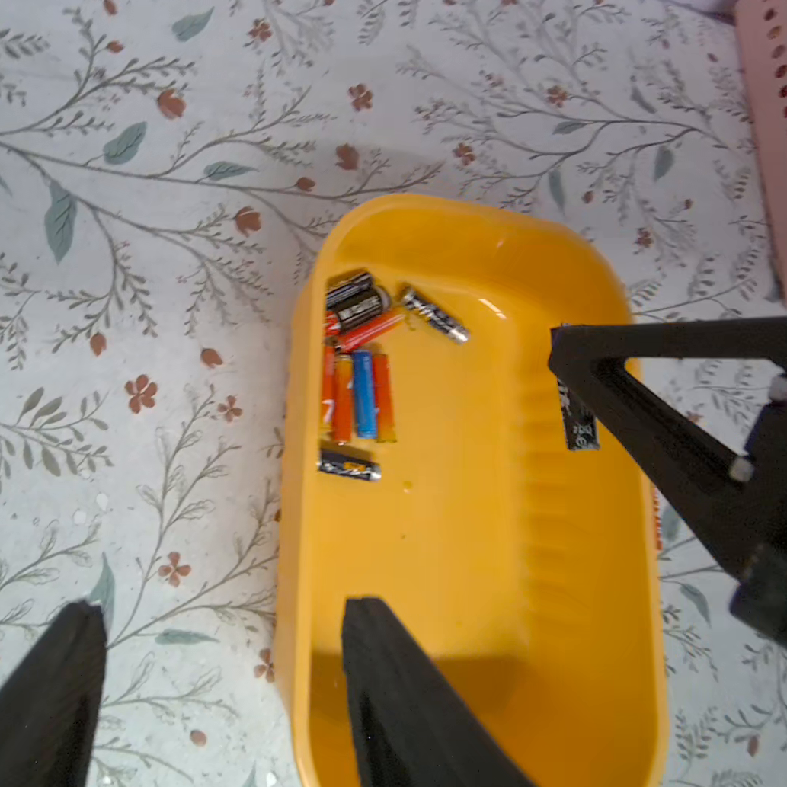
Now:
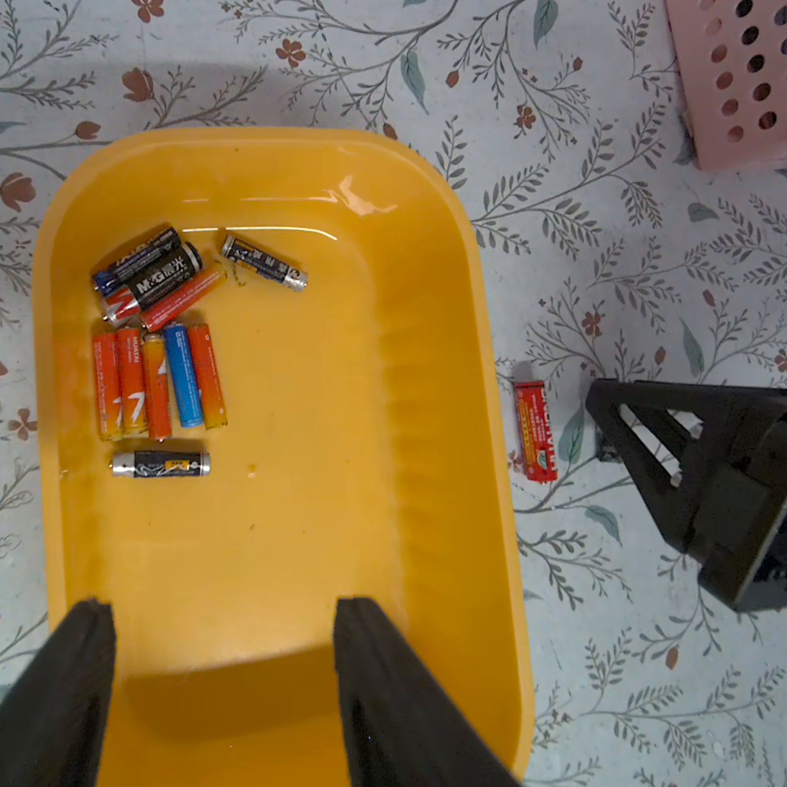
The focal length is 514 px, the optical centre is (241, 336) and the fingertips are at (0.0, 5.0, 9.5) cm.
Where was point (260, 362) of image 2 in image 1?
[424, 396]
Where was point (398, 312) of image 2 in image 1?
[538, 377]
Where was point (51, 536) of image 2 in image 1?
[290, 514]
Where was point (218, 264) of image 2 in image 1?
[399, 309]
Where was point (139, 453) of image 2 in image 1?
[324, 451]
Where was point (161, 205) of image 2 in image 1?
[369, 252]
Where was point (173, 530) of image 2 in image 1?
[343, 525]
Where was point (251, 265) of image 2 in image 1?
[424, 315]
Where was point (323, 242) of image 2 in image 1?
[483, 308]
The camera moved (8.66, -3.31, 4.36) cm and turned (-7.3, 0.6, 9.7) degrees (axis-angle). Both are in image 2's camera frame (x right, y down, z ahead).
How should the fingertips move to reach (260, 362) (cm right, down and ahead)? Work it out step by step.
In image 1: (424, 396)
Lens distortion: small
Without the rotation = (424, 396) rotated by (7.3, -0.6, -9.7) degrees = (419, 299)
Disparity in x = 419 − 260 = 159 px
Pixels from centre = 419 − 241 = 178 px
Depth = (focal length × move right − pixels from centre × move ahead) ÷ disparity = (514 × 8.66 − 178 × 4.36) ÷ 159 = (4451.24 − 776.08) ÷ 159 = 3675.16 ÷ 159 = 23.1 cm
Right of the camera = (x − centre x) × depth ÷ focal length = (260 − 241) × 23.1 ÷ 514 = 0.9 cm
Down from the camera = (y − centre y) × depth ÷ focal length = (362 − 336) × 23.1 ÷ 514 = 1.2 cm
Offset = (right, down, depth) − fingertips = (0.9, 1.2, 23.1) − (0.0, 5.0, 9.5) = (0.9, -3.8, 13.6) cm
If I closed now, would that point be between the fingertips? no
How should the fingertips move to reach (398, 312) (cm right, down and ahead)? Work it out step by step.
In image 1: (538, 377)
Lens distortion: small
Without the rotation = (538, 377) rotated by (7.3, -0.6, -9.7) degrees = (529, 262)
Disparity in x = 529 − 398 = 131 px
Pixels from centre = 529 − 241 = 288 px
Depth = (focal length × move right − pixels from centre × move ahead) ÷ disparity = (514 × 8.66 − 288 × 4.36) ÷ 131 = (4451.24 − 1255.68) ÷ 131 = 3195.56 ÷ 131 = 24.4 cm
Right of the camera = (x − centre x) × depth ÷ focal length = (398 − 241) × 24.4 ÷ 514 = 7.5 cm
Down from the camera = (y − centre y) × depth ÷ focal length = (312 − 336) × 24.4 ÷ 514 = -1.1 cm
Offset = (right, down, depth) − fingertips = (7.5, -1.1, 24.4) − (0.0, 5.0, 9.5) = (7.5, -6.1, 14.9) cm
If I closed now, would that point be between the fingertips? no
